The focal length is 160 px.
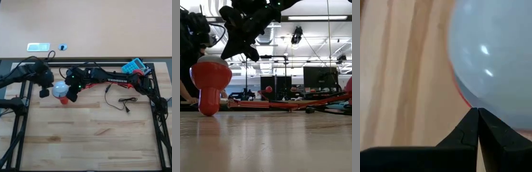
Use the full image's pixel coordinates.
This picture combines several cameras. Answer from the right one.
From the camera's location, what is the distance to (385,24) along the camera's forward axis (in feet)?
0.91

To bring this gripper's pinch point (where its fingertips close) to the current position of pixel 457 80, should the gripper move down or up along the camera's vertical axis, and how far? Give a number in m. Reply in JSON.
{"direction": "up", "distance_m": 0.029}

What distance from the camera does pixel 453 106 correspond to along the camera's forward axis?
0.771ft

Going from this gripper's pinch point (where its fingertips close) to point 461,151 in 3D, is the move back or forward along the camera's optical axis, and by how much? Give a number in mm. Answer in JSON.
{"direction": "back", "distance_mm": 74}

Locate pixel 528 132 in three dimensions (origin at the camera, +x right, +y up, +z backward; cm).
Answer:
(12.0, -6.8, -21.1)

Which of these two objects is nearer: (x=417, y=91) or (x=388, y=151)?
(x=388, y=151)

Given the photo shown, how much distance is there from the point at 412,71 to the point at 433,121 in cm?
8.6

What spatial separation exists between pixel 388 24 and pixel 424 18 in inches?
2.49

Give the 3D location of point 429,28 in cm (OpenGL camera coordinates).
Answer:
(-2.6, 9.5, -26.2)

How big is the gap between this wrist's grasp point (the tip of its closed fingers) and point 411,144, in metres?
0.16

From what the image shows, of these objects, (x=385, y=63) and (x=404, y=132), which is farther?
(x=385, y=63)

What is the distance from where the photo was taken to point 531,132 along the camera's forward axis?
0.21 metres

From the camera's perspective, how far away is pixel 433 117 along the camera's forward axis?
0.779 feet

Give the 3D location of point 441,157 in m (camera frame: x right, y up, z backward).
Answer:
(-0.001, -0.016, -0.034)

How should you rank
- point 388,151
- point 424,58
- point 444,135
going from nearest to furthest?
point 388,151 → point 444,135 → point 424,58

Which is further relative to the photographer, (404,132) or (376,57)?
(376,57)

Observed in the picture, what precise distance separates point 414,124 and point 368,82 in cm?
10.2

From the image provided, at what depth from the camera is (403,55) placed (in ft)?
0.86

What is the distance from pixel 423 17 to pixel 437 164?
270mm

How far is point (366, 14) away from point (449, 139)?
300mm

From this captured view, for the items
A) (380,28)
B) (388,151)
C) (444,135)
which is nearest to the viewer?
(388,151)

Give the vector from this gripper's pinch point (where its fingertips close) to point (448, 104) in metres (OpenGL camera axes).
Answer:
(-0.019, -0.008, -0.130)

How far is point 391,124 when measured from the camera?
24.8 cm

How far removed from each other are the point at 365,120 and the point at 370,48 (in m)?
0.12

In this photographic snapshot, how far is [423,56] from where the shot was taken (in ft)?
0.84

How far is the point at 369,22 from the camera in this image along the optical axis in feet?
0.93

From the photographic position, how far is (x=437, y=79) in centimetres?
24.6
